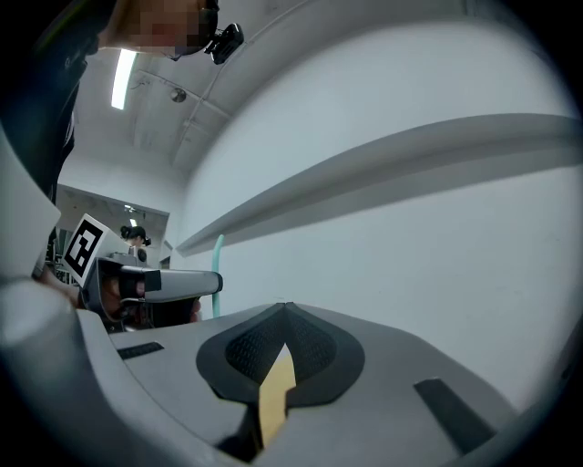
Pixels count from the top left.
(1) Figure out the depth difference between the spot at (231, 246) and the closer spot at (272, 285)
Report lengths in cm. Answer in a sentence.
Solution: That's about 30.1 cm.
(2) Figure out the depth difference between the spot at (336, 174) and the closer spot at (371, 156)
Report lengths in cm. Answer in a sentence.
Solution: That's about 10.4 cm.
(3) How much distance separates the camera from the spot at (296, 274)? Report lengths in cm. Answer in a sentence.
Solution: I'd estimate 61.1 cm.
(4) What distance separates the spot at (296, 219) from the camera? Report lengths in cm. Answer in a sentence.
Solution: I'd estimate 66.7 cm.
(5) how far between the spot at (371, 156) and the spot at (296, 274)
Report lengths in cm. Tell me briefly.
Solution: About 56.0 cm apart.
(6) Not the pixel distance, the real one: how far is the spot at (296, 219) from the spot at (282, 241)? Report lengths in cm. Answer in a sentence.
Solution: They're about 13.1 cm apart.
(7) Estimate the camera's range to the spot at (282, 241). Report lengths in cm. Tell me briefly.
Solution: Approximately 69.5 cm.
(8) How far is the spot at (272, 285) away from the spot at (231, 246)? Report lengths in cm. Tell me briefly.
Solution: Approximately 49.1 cm.
